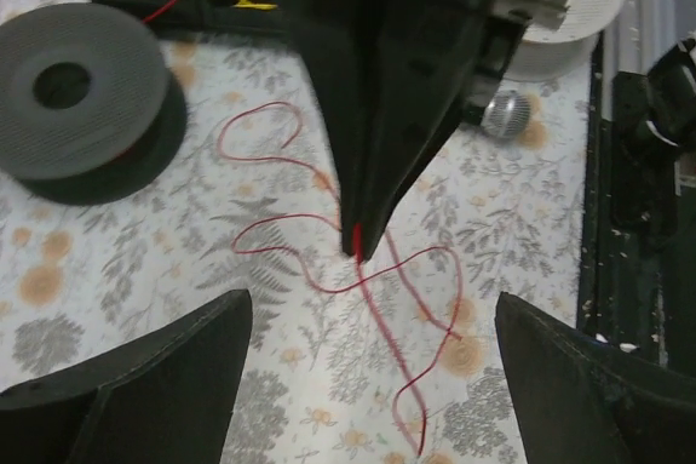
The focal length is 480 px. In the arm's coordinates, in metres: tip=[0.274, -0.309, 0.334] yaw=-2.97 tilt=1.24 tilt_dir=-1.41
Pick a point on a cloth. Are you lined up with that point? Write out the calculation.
Cloth: at (318, 457)
Going straight down, the gripper lands at: (361, 385)
Error right in the image ≈ -0.036 m
Error up in the image ≈ -0.063 m
Image right, in the arm's axes = (cos(yaw), sin(yaw)) = (cos(-2.97), sin(-2.97)) = (-0.985, -0.171)
Image up, in the arm's axes = (-sin(yaw), cos(yaw)) = (0.171, -0.985)
Move = error right × image right + error up × image up = -0.036 × (-0.985, -0.171) + (-0.063) × (0.171, -0.985) = (0.025, 0.068) m
New position = tip + move = (0.274, -0.309) + (0.025, 0.068) = (0.299, -0.241) m
Length of the move = √(0.025² + 0.068²) = 0.072 m
Lined up (within 0.02 m)? 0.072 ≥ 0.02, so no
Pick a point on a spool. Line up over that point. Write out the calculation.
Spool: at (92, 102)
Going straight down, the gripper lands at: (361, 385)
Error right in the image ≈ -0.261 m
Error up in the image ≈ 0.248 m
Image right, in the arm's axes = (cos(yaw), sin(yaw)) = (cos(-2.97), sin(-2.97)) = (-0.985, -0.171)
Image up, in the arm's axes = (-sin(yaw), cos(yaw)) = (0.171, -0.985)
Move = error right × image right + error up × image up = -0.261 × (-0.985, -0.171) + 0.248 × (0.171, -0.985) = (0.299, -0.200) m
New position = tip + move = (0.274, -0.309) + (0.299, -0.200) = (0.573, -0.509) m
Length of the move = √(0.299² + (-0.200)²) = 0.360 m
Lined up before moving (within 0.02 m)? 0.360 ≥ 0.02, so no
